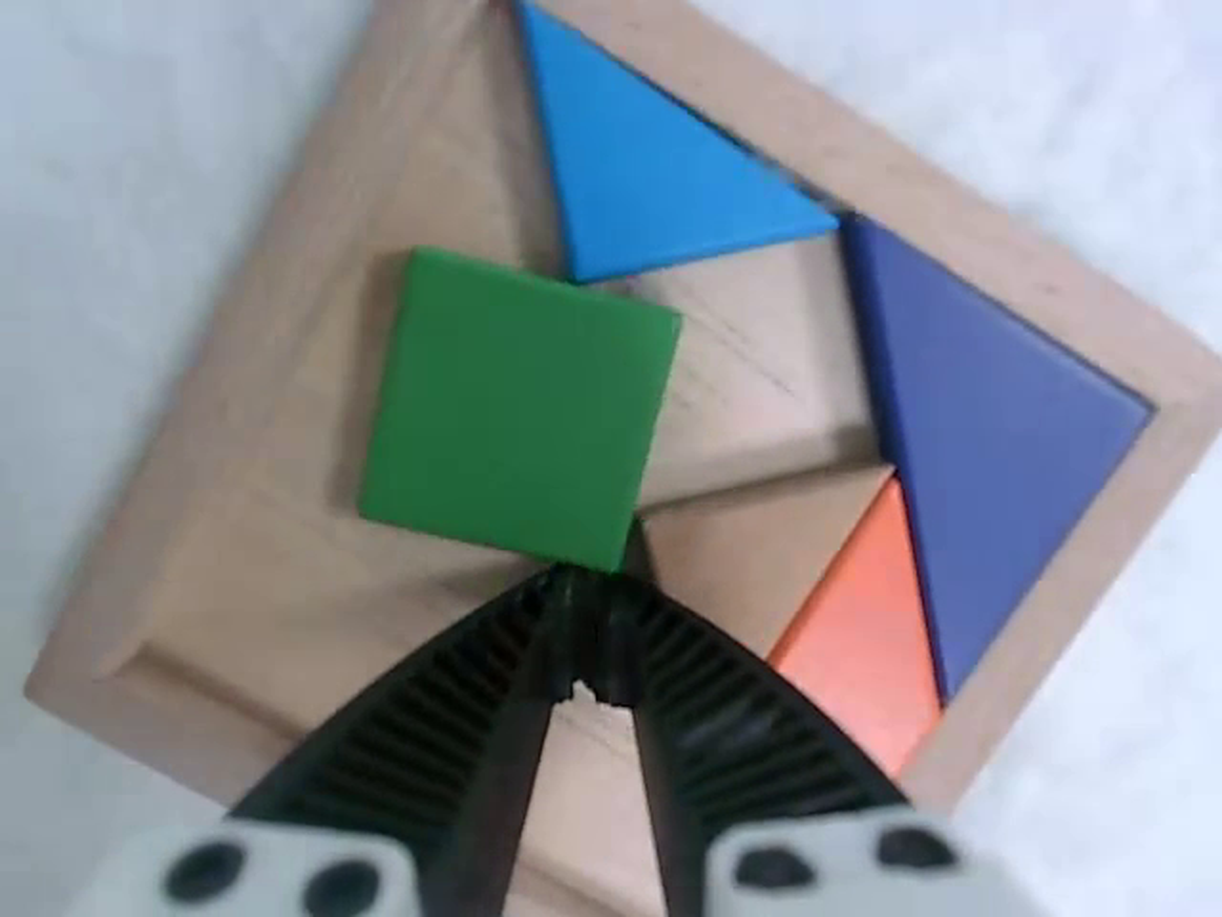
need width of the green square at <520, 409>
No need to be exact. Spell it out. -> thirty-seven millimetres
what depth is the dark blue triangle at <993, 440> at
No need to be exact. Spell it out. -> one hundred seventeen millimetres
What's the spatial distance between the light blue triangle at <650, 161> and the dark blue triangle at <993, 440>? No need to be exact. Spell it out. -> fifty-nine millimetres
